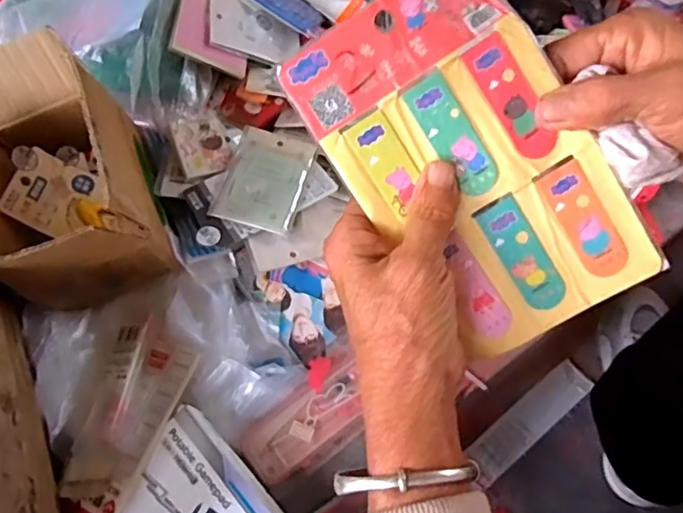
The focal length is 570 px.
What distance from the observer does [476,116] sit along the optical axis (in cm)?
26.4

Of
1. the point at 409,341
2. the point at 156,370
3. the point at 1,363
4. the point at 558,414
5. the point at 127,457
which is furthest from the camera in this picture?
the point at 558,414

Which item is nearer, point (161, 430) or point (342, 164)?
point (342, 164)

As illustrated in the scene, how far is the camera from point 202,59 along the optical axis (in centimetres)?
61.6

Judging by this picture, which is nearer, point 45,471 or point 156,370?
point 45,471

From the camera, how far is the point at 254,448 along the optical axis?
0.52 metres

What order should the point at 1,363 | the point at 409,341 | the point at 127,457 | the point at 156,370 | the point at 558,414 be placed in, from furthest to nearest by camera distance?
the point at 558,414 → the point at 156,370 → the point at 127,457 → the point at 1,363 → the point at 409,341

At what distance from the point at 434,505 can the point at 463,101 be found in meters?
0.17

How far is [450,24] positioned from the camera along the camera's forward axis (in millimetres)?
254

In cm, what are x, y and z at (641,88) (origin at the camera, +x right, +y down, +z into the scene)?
(12.3, -6.9, 24.2)

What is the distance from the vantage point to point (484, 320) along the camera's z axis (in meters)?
0.29

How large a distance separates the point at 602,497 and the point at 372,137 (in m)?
0.60

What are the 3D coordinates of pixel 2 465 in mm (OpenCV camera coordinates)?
(-232, 142, 384)

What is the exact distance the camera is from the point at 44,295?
1.688 feet

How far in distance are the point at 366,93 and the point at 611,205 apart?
126mm

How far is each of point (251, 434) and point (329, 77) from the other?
372 mm

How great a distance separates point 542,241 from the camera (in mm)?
282

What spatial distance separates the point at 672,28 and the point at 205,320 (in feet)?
1.40

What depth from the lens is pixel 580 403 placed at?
28.72 inches

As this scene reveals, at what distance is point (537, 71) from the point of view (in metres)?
0.26

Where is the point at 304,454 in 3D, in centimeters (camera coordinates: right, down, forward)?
(-3.4, 17.5, 51.7)

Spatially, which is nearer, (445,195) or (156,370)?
(445,195)

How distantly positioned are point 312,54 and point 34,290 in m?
0.38
